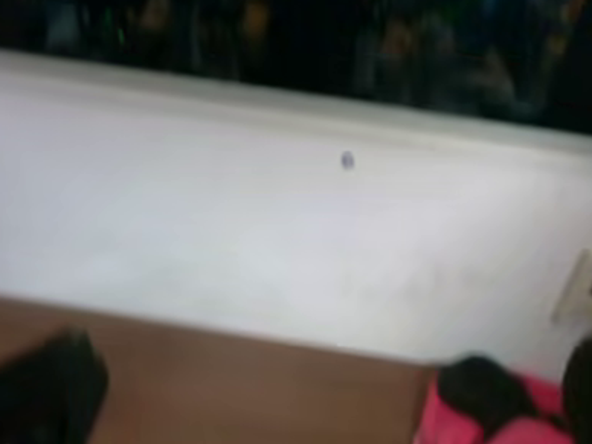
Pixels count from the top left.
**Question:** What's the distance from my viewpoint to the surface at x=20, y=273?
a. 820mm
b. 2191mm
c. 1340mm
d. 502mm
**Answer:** a

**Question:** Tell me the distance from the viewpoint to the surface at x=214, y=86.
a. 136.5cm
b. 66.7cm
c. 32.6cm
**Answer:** b

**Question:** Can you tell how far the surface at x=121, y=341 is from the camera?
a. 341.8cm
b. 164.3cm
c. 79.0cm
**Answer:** c

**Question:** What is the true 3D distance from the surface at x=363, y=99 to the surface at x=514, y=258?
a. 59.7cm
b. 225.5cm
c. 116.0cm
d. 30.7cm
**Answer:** d

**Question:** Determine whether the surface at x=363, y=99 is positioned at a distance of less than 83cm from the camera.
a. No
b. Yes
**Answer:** b

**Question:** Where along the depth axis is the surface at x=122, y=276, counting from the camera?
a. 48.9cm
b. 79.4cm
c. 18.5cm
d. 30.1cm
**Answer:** b

